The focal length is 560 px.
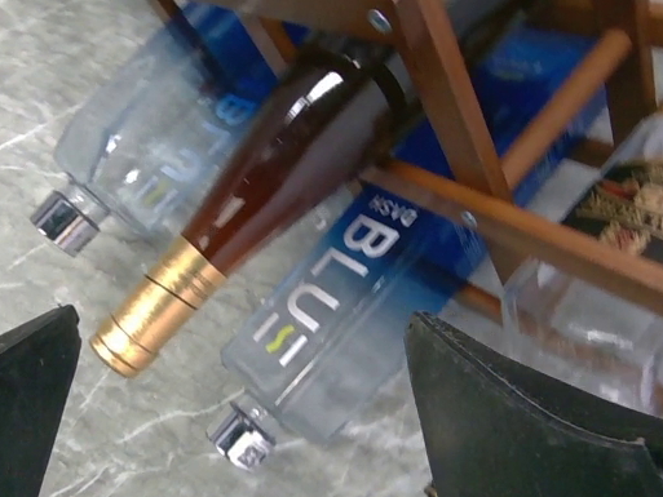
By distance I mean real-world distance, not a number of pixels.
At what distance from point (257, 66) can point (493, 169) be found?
176 mm

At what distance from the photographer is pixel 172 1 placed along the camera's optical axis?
1.069 feet

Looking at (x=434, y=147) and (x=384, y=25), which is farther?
(x=434, y=147)

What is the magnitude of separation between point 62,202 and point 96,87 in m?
0.128

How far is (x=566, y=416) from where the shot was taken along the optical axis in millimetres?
80

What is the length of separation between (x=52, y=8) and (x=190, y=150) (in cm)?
17.0

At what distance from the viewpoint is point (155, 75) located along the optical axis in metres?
0.306

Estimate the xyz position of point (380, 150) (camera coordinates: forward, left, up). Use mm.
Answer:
(262, -22, 45)

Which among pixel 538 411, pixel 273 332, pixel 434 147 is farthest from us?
pixel 273 332

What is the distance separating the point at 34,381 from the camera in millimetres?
112

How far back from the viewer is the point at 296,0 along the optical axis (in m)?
0.207

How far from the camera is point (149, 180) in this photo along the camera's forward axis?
0.304m

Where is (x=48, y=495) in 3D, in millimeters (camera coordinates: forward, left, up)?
(343, 184, -161)

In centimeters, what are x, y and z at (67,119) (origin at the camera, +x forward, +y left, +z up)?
(37.4, 18.5, 9.1)

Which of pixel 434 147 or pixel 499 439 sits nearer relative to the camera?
pixel 499 439

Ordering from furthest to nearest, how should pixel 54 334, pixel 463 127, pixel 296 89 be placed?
pixel 296 89
pixel 463 127
pixel 54 334

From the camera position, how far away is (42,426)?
0.380 ft

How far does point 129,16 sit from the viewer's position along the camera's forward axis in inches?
15.37

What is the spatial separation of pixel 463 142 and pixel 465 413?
141mm

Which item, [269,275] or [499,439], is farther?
[269,275]

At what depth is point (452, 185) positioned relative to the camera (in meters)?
0.255

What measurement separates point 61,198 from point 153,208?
0.051m

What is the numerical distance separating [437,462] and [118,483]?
0.987ft
